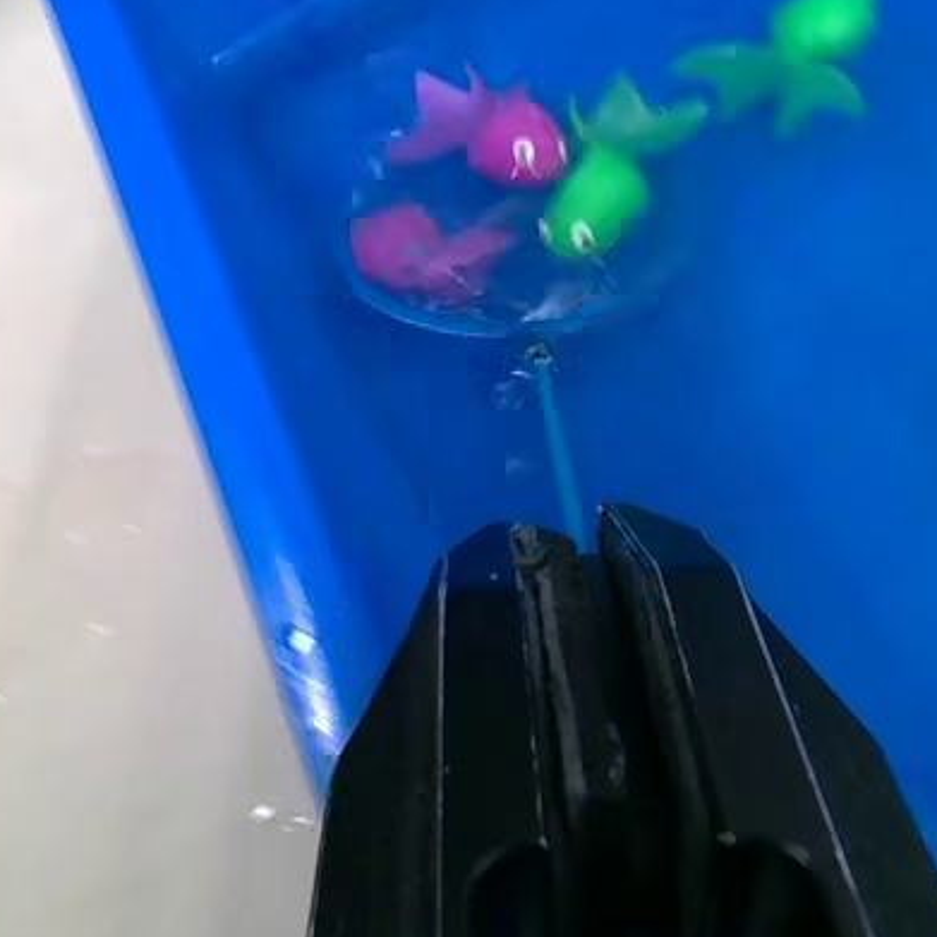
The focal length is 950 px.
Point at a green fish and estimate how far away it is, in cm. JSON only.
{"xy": [827, 20], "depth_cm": 17.4}
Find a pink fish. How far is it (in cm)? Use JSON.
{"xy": [514, 140], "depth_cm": 18.0}
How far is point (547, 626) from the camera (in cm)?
7.0
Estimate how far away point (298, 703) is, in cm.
9.5
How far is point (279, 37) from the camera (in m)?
0.201
